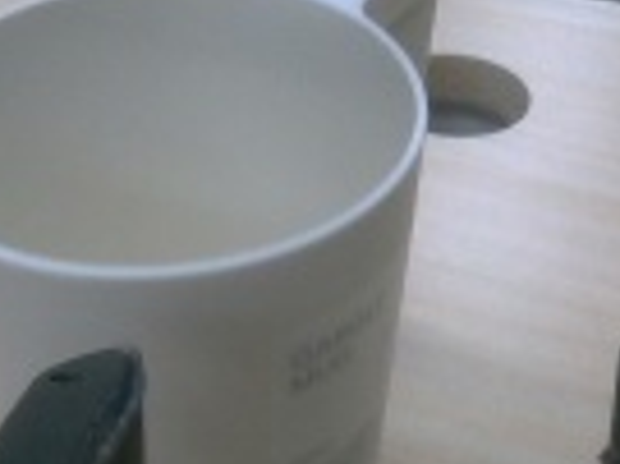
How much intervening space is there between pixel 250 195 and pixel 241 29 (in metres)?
0.032

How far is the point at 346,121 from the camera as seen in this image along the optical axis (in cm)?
17.0

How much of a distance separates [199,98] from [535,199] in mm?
134

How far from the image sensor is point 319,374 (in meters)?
0.141

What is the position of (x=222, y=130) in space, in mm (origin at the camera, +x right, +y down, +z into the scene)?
(-16, -18, 185)

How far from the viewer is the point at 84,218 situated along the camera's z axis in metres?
0.186

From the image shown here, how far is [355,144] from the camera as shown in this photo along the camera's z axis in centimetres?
17.0

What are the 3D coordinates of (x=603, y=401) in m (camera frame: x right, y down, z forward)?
(0.068, 0.040, 0.231)

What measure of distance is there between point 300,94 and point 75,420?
101 mm

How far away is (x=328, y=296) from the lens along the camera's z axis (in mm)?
132

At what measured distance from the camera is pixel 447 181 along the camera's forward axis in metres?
0.293

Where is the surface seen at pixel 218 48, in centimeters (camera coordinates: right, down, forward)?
(-1.6, -3.1, 17.6)

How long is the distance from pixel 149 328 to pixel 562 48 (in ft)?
0.848

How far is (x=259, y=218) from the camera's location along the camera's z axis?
0.635 ft

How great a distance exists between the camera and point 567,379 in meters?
0.235

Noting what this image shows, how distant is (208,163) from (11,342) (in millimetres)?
65

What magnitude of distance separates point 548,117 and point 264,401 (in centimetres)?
20.4

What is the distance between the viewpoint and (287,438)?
0.147 metres
